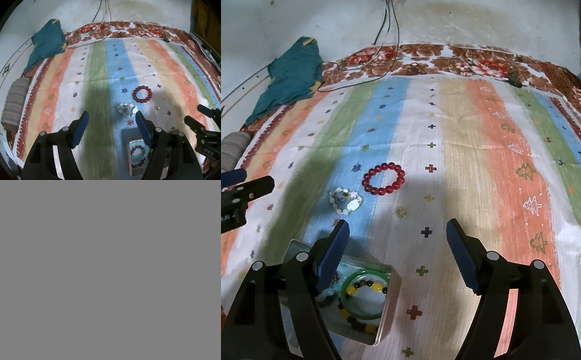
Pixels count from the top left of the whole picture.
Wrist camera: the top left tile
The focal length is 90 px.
Taking depth into account, the teal cloth at (47,45) and the point at (156,122) are 35.0 inches apart.
Taking depth into account, the point at (170,118) and the point at (83,86) are 13.5 inches apart.
Taking depth into account, the point at (79,22) and the point at (108,118) are 37.8 inches apart.
